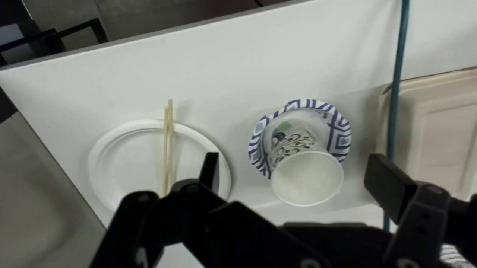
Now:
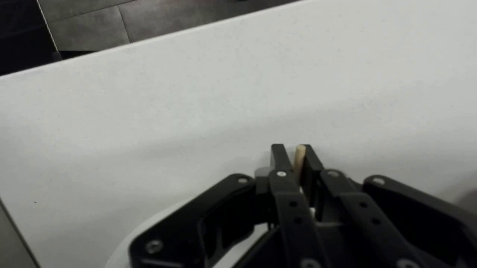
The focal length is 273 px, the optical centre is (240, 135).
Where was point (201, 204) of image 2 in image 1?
on the gripper
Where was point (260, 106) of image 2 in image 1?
[155, 80]
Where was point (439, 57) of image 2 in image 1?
[233, 58]
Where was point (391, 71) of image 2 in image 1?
[213, 64]
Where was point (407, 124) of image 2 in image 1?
[224, 88]
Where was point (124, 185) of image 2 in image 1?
[94, 118]
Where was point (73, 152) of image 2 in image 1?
[66, 102]
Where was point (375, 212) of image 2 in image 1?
on the gripper
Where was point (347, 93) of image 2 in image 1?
[194, 74]
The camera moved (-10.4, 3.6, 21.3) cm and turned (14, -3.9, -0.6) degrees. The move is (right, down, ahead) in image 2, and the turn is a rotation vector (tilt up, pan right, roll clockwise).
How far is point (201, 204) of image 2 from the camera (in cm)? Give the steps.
Same point in image 1: it moves with the camera, so can't triangulate
Estimated depth ≈ 10.4 cm
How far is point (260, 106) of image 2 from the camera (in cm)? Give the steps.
Same point in image 1: (155, 80)
Lens distortion: small
Without the rotation = (155, 80) rotated by (-14, 3.9, 0.6) degrees = (177, 147)
Parallax in x = 177 - 260 = -83 px
Pixels from centre = 177 - 240 = -63 px
Depth = (focal length * move right - pixels from centre * move ahead) / parallax = (273 * (-10.4) - (-63) * 21.3) / (-83) = (-2839.2 - (-1341.9)) / (-83) = -1497.3 / (-83) = 18.0 cm
